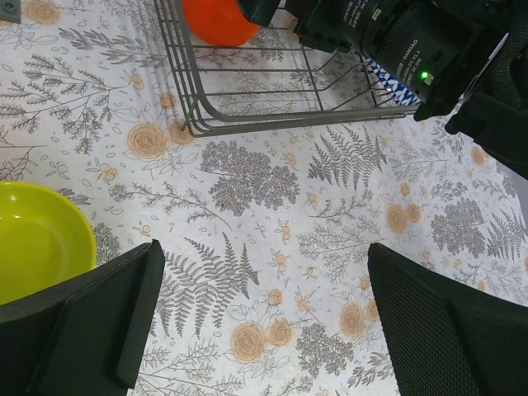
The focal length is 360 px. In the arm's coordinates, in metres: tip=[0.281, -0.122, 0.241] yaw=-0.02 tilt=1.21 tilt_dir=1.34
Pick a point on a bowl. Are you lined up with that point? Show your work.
Bowl: at (5, 235)
Spot straight below the gripper: (150, 279)
Offset right in the picture: about -0.121 m
Offset up in the picture: about 0.029 m
Picture right, in the arm's axes = (cos(yaw), sin(yaw)) = (cos(-0.02), sin(-0.02)) = (1.000, -0.020)
Picture up, in the arm's axes = (-sin(yaw), cos(yaw)) = (0.020, 1.000)
Move = offset right * picture right + offset up * picture up = -0.121 * (1.000, -0.020) + 0.029 * (0.020, 1.000) = (-0.120, 0.031) m
Goal = tip + move = (0.281, -0.122) + (-0.120, 0.031) = (0.161, -0.091) m
Distance to move = sqrt((-0.120)^2 + 0.031^2) = 0.124 m
Lined up (within 0.02 m)? 0.124 >= 0.02, so no
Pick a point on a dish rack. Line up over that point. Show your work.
Dish rack: at (265, 86)
Spot straight below the gripper: (150, 279)
Offset right in the picture: about 0.121 m
Offset up in the picture: about 0.252 m
Picture right, in the arm's axes = (cos(yaw), sin(yaw)) = (cos(-0.02), sin(-0.02)) = (1.000, -0.020)
Picture up, in the arm's axes = (-sin(yaw), cos(yaw)) = (0.020, 1.000)
Move = offset right * picture right + offset up * picture up = 0.121 * (1.000, -0.020) + 0.252 * (0.020, 1.000) = (0.126, 0.250) m
Goal = tip + move = (0.281, -0.122) + (0.126, 0.250) = (0.407, 0.128) m
Distance to move = sqrt(0.126^2 + 0.250^2) = 0.280 m
Lined up before moving (within 0.02 m)? 0.280 >= 0.02, so no
